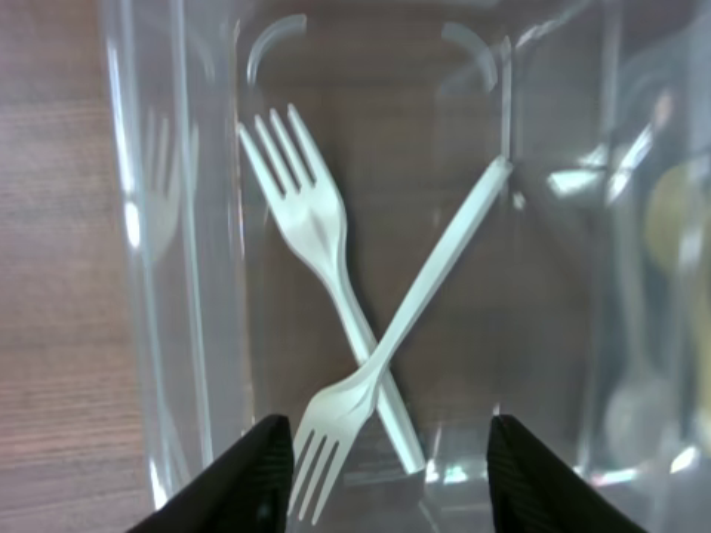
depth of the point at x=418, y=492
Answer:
The distance from the camera to the point at x=418, y=492 is 230 mm.
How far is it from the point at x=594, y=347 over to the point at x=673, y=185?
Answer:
Measured point to point, the point at x=594, y=347 and the point at x=673, y=185 are 85 mm apart.
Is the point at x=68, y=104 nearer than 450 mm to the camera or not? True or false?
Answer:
true
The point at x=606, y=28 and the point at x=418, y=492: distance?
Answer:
The point at x=606, y=28 and the point at x=418, y=492 are 228 mm apart.
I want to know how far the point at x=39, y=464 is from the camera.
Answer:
The point at x=39, y=464 lies at roughly 209 mm from the camera.
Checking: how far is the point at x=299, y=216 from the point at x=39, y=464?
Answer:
A straight line from the point at x=299, y=216 to the point at x=39, y=464 would be 150 mm long.
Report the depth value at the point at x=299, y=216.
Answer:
The camera is separated from the point at x=299, y=216 by 200 mm.
